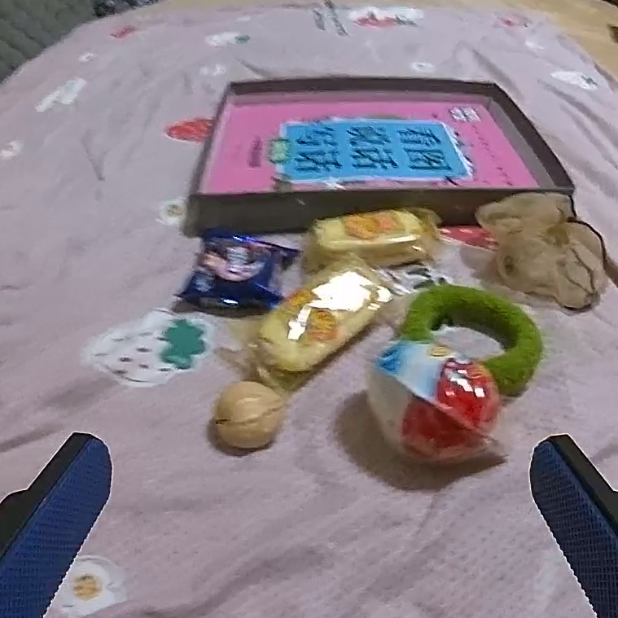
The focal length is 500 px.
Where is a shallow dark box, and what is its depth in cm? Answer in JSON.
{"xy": [528, 142], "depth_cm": 44.9}
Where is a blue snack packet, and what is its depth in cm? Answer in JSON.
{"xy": [235, 268], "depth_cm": 30.6}
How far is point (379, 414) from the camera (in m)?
0.219
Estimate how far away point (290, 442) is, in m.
0.238
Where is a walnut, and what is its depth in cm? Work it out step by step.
Position in the image: (247, 427)
Opposite edges: (235, 449), (260, 383)
Size in pixels = sqrt((260 - 235)**2 + (449 - 383)**2) = 71 px
Actual size ~ 3.5 cm
Distance = focal length * actual size / size in pixels = 500 * 3.5 / 71 = 24.6 cm
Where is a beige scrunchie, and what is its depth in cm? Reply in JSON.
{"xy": [545, 247], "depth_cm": 30.2}
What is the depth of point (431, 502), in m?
0.207
